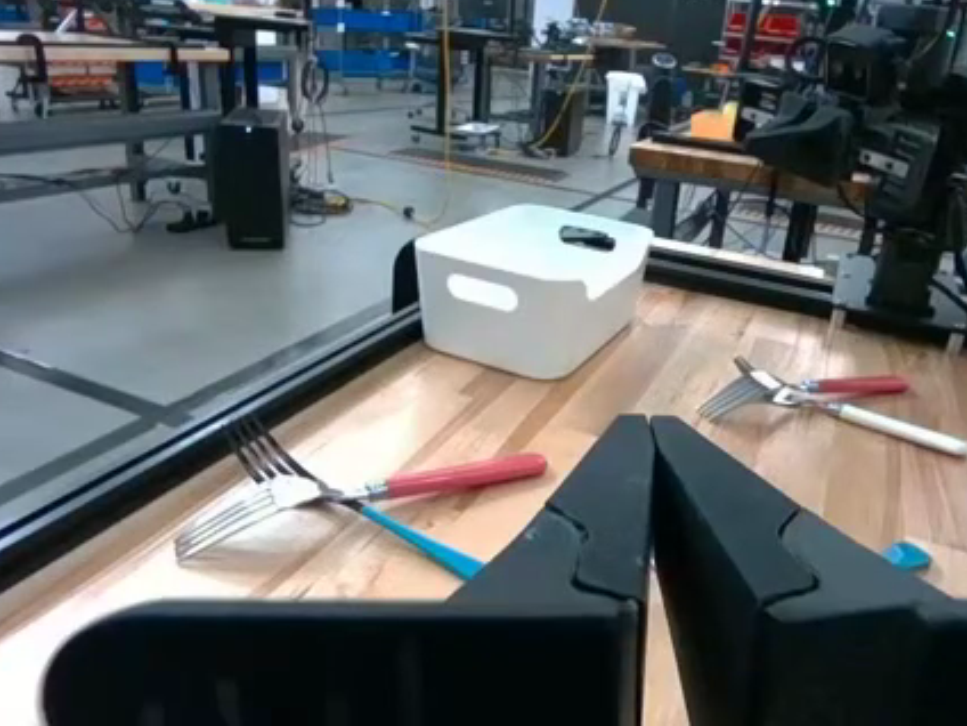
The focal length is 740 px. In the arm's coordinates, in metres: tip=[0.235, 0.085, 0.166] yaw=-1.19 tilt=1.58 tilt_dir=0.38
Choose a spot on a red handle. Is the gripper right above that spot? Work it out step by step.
Red handle: at (514, 466)
Spot straight below the gripper: below the picture
Offset right in the picture ≈ -0.036 m
Offset up in the picture ≈ 0.276 m
Picture right, in the arm's axes = (cos(yaw), sin(yaw)) = (cos(-1.19), sin(-1.19)) = (0.372, -0.928)
Picture up, in the arm's axes = (-sin(yaw), cos(yaw)) = (0.928, 0.372)
Move = offset right × picture right + offset up × picture up = -0.036 × (0.372, -0.928) + 0.276 × (0.928, 0.372) = (0.243, 0.136) m
Target = tip + move = (0.235, 0.085) + (0.243, 0.136) = (0.478, 0.221) m
Distance to move = √(0.243² + 0.136²) = 0.278 m
Lined up (within 0.02 m)? 0.278 ≥ 0.02, so no
